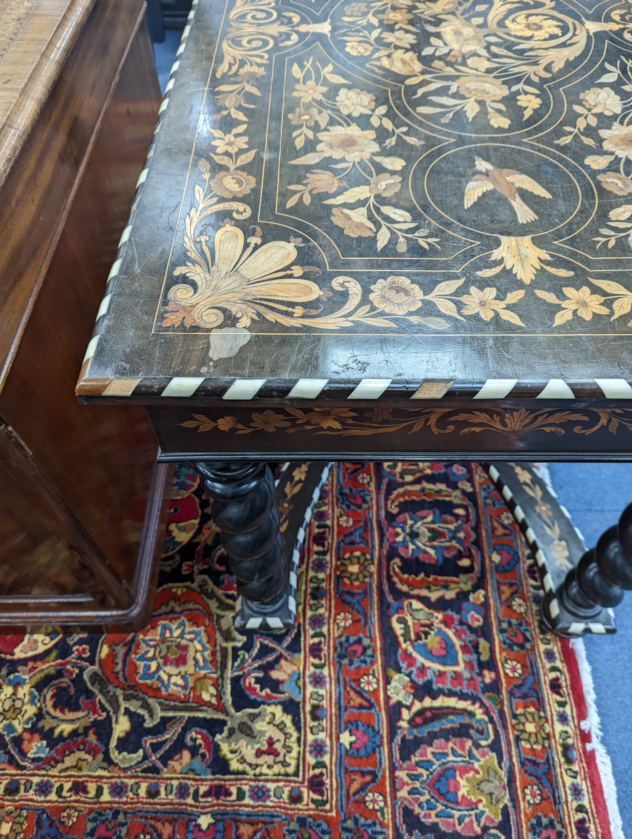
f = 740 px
Quick one: is the ebonised spiral turned leg at (249, 538) under 200 mm wide? Format: JSON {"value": true}
What depth does the camera see the ebonised spiral turned leg at (249, 538) at, in millimeters? Format: JSON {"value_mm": 1192}
